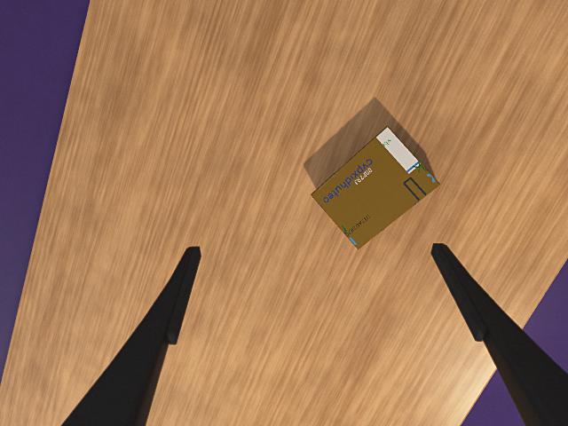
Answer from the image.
Let me know the depth of the box at [374, 188].
~322 mm
From the camera, how far is point [279, 380]?
~410 mm
Can you tell how far point [218, 221] is from the camera?
~404 mm
Please report the distance between the lens and point [214, 91].
~385 mm
Checking: how far is point [412, 406] from my camera right now?
~372 mm
